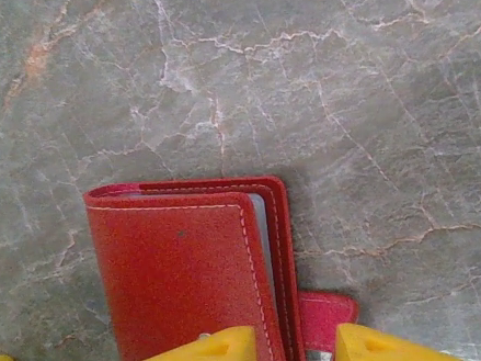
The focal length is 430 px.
### What is the depth gap between the gripper fingertips and the card holder at [181, 275], along the approach direction only? Give it in inches. Just the number.
1.6

### Tell me the sideways distance I'd have to cover to line up with the card holder at [181, 275]. Give it in inches. Just the number. Count right as positive.
-1.4

